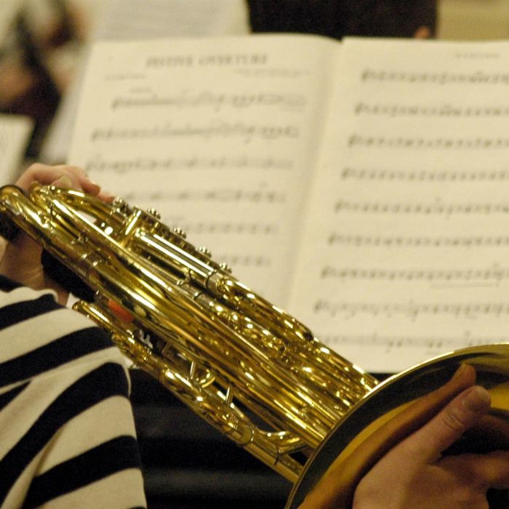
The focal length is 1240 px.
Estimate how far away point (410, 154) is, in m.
1.094
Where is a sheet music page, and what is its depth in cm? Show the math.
Pixel: (211, 140)
Edges: (93, 51), (300, 210)
Size in pixels = √((300 - 93)² + (210 - 51)²) = 261 px
Real size ≈ 24.0 cm
Distance = focal length × real size / size in pixels = 1240 × 24.0 / 261 = 114.0 cm
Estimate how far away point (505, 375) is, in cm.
82.1
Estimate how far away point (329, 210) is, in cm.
108.3
